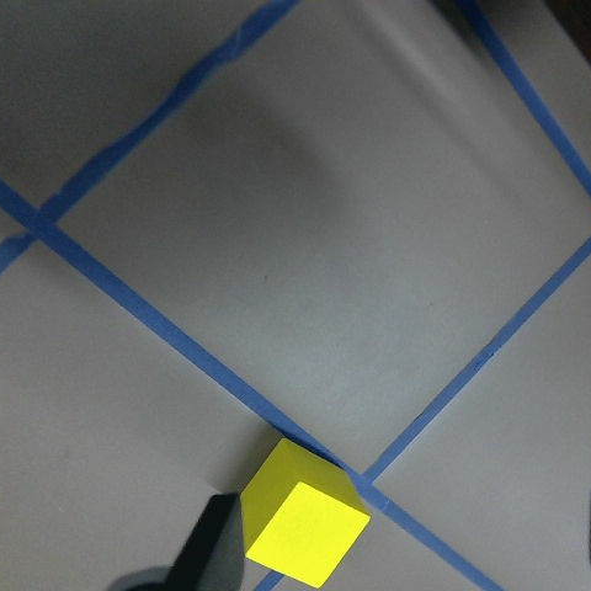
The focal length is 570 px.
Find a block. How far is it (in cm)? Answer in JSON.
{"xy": [305, 516], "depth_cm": 31.0}
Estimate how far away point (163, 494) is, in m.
0.329
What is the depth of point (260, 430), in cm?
33.8
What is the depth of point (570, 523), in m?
0.430
